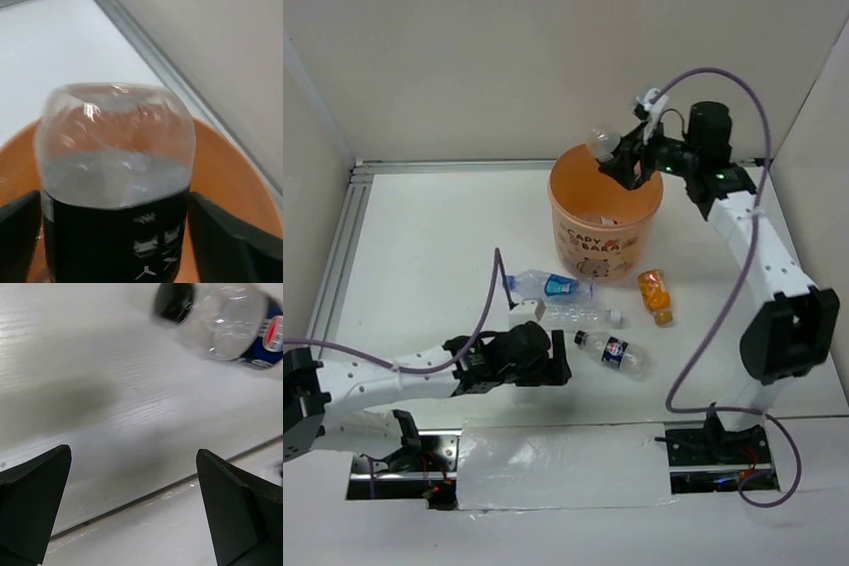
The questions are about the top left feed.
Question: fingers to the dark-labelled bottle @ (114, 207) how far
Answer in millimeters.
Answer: 33

